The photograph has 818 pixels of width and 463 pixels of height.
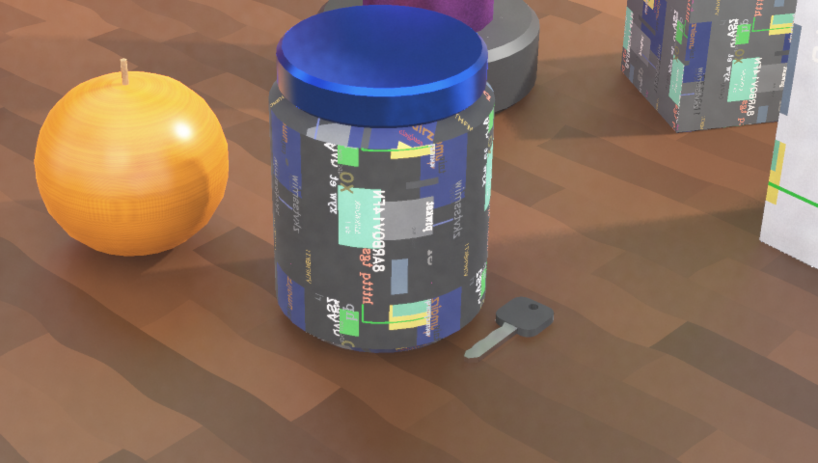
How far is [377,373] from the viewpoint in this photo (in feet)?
1.793

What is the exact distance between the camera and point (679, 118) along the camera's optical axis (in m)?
0.705

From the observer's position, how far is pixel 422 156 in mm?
511

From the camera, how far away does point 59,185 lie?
577mm

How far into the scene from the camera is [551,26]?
0.813m

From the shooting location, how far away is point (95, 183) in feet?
1.868

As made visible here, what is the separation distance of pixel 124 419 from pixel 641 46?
337 millimetres

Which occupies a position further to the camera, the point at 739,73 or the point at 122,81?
the point at 739,73

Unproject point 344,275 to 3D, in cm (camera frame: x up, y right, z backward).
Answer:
(-1.5, -2.3, -53.5)

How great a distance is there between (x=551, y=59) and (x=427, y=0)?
4.02 inches

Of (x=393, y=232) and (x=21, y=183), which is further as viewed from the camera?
(x=21, y=183)

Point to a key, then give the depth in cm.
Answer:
(512, 323), 56.9 cm

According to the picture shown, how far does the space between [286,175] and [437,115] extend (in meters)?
0.060

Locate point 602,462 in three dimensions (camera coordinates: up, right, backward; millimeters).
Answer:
(-77, 65, -506)

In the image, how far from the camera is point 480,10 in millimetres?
716

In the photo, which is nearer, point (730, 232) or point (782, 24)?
point (730, 232)

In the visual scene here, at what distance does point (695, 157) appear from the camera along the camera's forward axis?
69.0 cm

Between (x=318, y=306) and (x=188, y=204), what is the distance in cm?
7.3
